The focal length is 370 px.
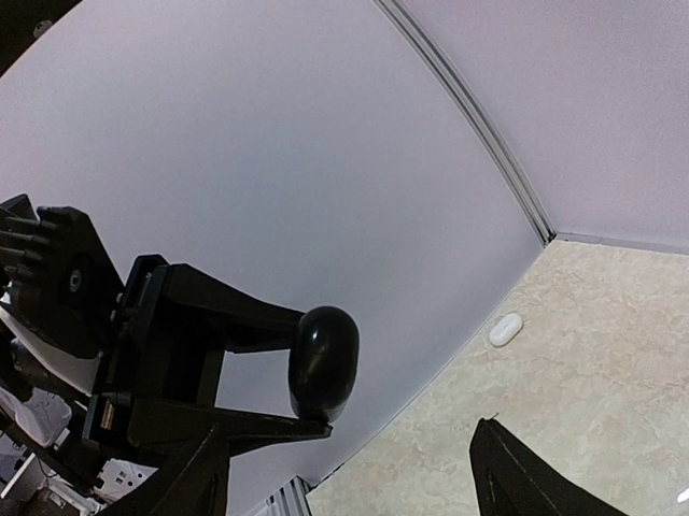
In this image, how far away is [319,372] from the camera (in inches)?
4.75

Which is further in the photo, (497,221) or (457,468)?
(497,221)

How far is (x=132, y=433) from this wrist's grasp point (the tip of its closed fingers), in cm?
9.0

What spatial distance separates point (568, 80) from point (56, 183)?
2.637 feet

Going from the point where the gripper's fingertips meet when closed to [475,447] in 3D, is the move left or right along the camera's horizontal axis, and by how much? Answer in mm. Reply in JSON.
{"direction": "right", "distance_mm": 36}

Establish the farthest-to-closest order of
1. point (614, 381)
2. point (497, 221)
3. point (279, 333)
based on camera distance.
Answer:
point (497, 221) > point (614, 381) > point (279, 333)

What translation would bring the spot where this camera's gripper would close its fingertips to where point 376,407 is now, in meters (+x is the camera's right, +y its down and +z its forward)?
(0.057, 0.241, 0.576)

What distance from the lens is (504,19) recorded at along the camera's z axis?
431 mm

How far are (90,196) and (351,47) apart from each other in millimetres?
504

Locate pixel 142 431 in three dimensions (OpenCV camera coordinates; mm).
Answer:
(-80, 69, 117)

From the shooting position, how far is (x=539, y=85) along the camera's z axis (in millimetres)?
475

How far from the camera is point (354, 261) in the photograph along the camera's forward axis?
62.4 centimetres

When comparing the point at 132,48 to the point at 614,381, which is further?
the point at 132,48

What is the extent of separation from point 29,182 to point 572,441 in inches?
34.53

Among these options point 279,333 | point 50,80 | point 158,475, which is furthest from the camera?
point 50,80

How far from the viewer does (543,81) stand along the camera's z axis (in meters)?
0.462

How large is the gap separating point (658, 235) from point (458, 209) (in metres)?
0.377

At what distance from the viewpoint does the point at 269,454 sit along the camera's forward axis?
62.0 centimetres

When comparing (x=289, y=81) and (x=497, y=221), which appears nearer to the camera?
(x=289, y=81)

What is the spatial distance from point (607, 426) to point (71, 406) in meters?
0.624

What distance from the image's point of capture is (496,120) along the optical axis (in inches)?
24.55

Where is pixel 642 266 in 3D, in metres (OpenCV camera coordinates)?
(0.471, 0.016, 0.452)

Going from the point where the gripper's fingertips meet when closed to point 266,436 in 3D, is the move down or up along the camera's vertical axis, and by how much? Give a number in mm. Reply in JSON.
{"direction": "down", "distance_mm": 20}

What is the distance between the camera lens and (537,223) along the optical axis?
28.18 inches

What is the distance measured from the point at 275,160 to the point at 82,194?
12.79 inches

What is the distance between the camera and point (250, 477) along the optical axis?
614 millimetres

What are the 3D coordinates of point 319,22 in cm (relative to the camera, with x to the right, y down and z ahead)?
(-4.7, -41.1, 55.3)
